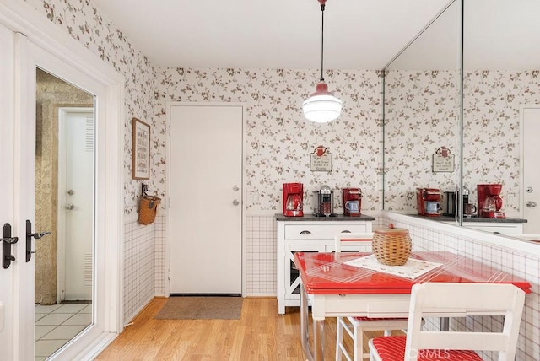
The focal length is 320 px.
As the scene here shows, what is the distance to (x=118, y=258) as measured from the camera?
2.61m

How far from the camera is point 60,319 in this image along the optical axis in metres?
2.09

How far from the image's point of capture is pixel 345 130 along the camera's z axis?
3.55 meters

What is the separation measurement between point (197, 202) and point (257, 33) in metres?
1.82

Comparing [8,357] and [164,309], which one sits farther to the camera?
[164,309]

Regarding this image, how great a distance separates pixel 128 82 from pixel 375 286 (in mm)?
2600

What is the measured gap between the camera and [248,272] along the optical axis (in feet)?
11.5

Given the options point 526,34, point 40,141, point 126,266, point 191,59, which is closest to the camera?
point 526,34

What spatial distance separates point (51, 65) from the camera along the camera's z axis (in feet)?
6.38

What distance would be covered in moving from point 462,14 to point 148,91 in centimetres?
280

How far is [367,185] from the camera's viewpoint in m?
3.56

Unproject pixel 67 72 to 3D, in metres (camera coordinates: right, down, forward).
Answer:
(-1.32, -0.70, 2.09)

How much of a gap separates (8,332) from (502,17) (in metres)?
3.09

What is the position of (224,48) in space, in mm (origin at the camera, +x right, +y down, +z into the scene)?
(-436, -1251, 3037)

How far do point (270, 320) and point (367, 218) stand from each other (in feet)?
4.34

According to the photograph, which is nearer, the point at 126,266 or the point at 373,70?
the point at 126,266

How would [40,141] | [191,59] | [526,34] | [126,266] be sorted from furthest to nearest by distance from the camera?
[191,59]
[126,266]
[40,141]
[526,34]

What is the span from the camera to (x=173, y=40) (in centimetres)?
288

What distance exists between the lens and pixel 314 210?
11.4 ft

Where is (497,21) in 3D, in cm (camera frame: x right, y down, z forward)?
(127, -89, 179)

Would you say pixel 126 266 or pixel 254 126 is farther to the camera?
pixel 254 126

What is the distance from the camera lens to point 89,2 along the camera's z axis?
7.37 feet

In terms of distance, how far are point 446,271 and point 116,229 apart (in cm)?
235
